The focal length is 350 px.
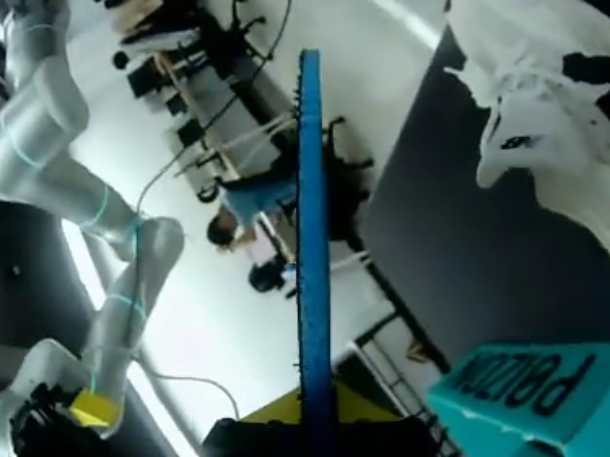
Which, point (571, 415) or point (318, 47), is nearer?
point (571, 415)

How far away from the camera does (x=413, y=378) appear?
2.945 metres

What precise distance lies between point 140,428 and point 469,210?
10.698 feet

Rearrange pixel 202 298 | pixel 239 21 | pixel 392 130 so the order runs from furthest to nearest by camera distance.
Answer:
1. pixel 202 298
2. pixel 239 21
3. pixel 392 130

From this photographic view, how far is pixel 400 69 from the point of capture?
4.846 feet

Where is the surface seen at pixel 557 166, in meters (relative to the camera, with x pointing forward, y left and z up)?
(0.130, -0.119, 0.032)

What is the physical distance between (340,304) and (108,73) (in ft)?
14.410

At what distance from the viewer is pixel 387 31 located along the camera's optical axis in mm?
1383

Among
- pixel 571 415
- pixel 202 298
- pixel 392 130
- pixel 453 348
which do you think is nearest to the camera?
pixel 571 415

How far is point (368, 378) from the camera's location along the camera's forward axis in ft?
8.405

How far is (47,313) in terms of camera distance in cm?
271.9

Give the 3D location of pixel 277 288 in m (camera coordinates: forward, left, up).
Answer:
(3.172, 0.260, -0.560)

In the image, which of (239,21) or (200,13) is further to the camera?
(200,13)

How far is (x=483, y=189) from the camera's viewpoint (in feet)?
1.288

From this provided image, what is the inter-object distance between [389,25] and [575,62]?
146.5 centimetres

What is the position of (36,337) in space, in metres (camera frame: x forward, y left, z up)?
(2.573, 2.756, -1.020)

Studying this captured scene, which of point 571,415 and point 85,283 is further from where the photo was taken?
point 85,283

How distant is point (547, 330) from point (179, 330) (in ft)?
10.643

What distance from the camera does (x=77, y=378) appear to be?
0.390 metres

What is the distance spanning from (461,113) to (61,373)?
0.627 meters

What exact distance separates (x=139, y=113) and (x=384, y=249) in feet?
13.488

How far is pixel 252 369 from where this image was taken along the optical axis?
299.9cm

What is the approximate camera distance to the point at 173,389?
292.1 centimetres
